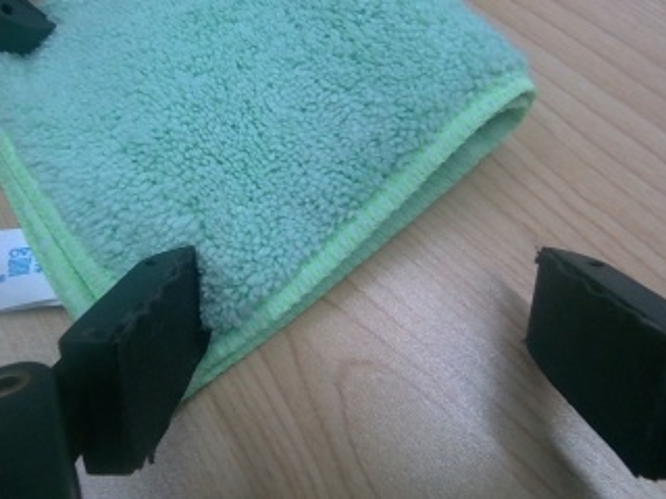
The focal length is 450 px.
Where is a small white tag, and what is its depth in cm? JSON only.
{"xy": [15, 287], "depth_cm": 10.3}
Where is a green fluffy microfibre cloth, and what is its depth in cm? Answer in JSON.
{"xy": [250, 129], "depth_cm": 9.8}
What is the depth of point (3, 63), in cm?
12.8
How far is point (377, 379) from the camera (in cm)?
10.0
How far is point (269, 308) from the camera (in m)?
0.097
